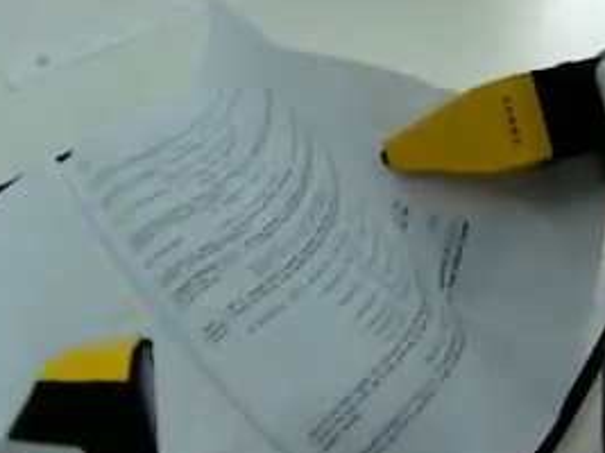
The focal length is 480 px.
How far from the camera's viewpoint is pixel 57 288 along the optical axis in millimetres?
223

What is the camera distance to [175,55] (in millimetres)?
395

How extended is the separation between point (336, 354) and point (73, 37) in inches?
16.19

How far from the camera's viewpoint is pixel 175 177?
0.905 feet

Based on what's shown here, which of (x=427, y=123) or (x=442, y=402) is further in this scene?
(x=442, y=402)

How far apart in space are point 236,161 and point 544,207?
188 mm

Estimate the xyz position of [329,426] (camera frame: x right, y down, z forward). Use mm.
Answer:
(8, 81, 180)

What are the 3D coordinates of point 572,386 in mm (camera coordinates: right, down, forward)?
(116, 79, 184)

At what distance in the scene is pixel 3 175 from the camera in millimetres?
287

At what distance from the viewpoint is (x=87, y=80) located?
1.202 ft

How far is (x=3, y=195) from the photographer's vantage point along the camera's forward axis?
0.265 m

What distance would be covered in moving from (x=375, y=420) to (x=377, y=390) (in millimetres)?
13

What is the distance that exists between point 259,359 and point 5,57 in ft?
1.342

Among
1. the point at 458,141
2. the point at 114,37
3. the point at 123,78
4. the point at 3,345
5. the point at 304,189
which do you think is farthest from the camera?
the point at 114,37

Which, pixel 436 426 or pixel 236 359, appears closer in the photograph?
pixel 436 426

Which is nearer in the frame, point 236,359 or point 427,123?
point 427,123

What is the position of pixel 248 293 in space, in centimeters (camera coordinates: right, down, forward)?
(-2.6, 3.2, 22.4)

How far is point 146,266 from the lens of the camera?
0.767 feet

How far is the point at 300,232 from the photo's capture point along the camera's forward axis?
24.9 centimetres

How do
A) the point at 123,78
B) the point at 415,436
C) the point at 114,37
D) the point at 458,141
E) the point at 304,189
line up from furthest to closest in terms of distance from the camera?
the point at 114,37, the point at 123,78, the point at 304,189, the point at 415,436, the point at 458,141

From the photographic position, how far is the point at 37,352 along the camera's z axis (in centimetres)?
20.0

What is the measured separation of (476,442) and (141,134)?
265 millimetres

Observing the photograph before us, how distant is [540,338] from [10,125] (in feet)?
1.261
